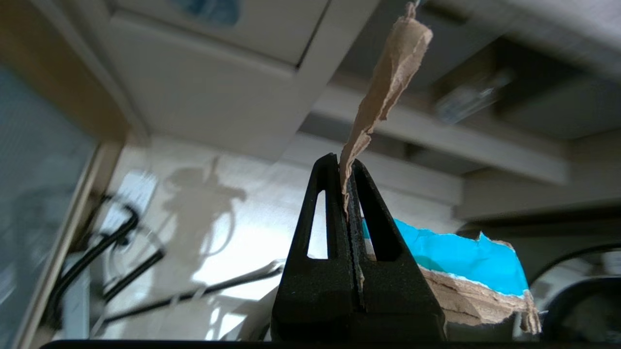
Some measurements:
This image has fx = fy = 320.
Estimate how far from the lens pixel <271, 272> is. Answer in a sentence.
The camera is separated from pixel <271, 272> by 103.6 cm.
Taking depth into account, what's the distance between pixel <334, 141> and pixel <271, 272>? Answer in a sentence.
The estimated distance from pixel <271, 272> to pixel <334, 141> is 49.2 cm.
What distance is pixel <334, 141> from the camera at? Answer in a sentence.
In camera coordinates, pixel <334, 141> has a depth of 112.0 cm.
